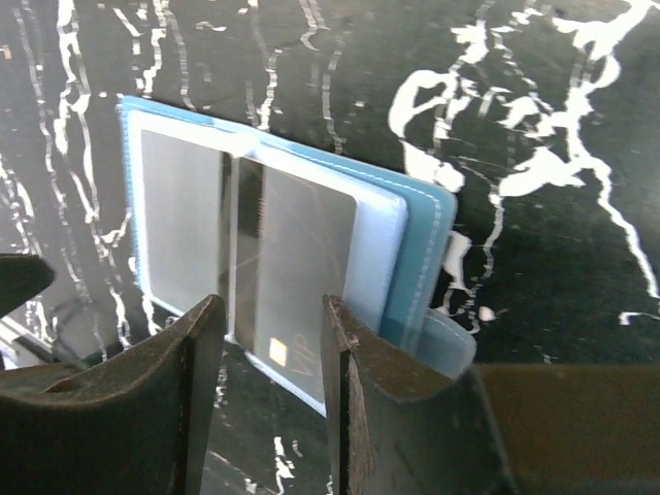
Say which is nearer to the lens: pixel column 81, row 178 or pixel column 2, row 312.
pixel column 2, row 312

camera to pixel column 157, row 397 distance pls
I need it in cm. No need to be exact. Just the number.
7

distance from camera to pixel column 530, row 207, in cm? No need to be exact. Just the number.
12

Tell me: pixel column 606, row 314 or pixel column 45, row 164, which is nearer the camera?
pixel column 606, row 314

